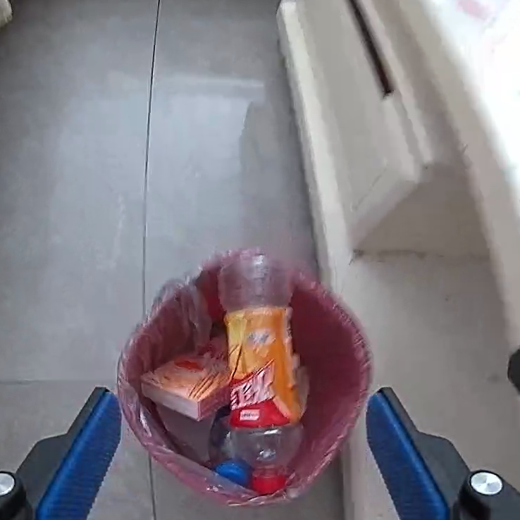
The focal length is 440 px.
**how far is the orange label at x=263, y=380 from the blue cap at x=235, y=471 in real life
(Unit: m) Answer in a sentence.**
The blue cap at x=235, y=471 and the orange label at x=263, y=380 are 0.094 meters apart.

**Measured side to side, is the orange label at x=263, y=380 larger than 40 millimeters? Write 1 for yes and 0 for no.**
1

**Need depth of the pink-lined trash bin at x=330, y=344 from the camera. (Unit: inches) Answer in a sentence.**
The depth of the pink-lined trash bin at x=330, y=344 is 17.8 inches.

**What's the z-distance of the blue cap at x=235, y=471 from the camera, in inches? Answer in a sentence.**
In camera coordinates, the blue cap at x=235, y=471 has a depth of 14.7 inches.

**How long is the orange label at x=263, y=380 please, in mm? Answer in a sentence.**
The object referred to as the orange label at x=263, y=380 is roughly 101 millimeters long.

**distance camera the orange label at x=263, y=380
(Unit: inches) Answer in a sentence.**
From the viewpoint of this photo, the orange label at x=263, y=380 is 14.0 inches away.

